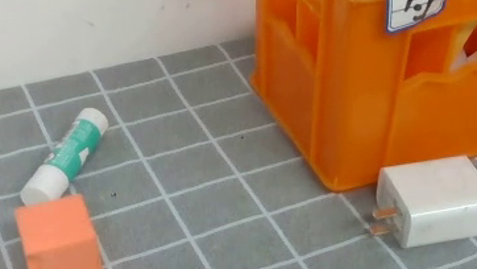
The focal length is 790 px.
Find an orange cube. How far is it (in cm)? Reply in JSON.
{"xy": [57, 231], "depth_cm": 40.7}
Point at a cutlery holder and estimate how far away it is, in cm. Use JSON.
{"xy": [368, 99], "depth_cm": 44.5}
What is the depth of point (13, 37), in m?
0.546
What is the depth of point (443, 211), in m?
0.441
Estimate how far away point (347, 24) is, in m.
0.412
